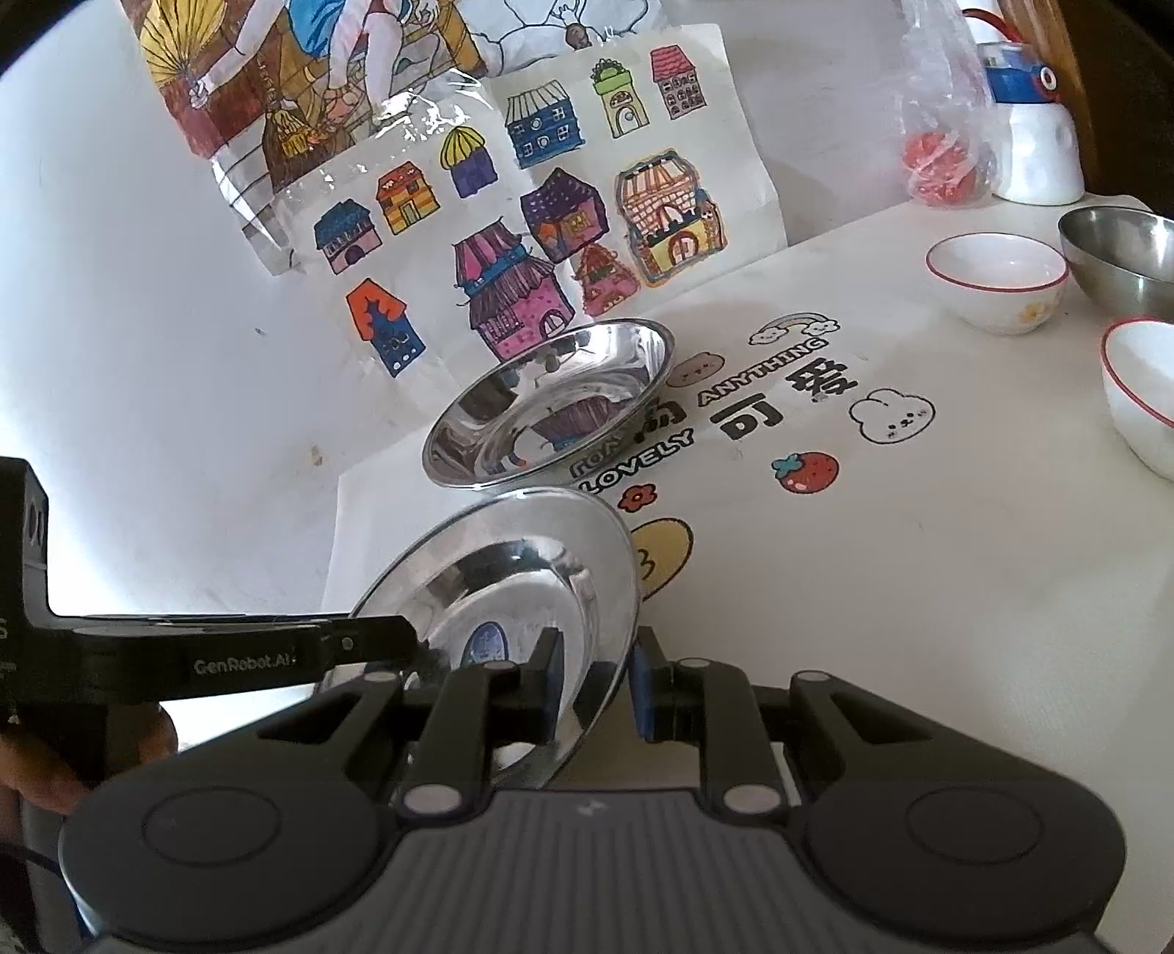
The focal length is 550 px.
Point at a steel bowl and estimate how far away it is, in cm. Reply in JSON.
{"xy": [560, 409], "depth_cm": 34.7}
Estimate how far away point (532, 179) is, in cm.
36.1
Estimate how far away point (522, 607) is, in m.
0.197
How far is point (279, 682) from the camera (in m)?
0.150
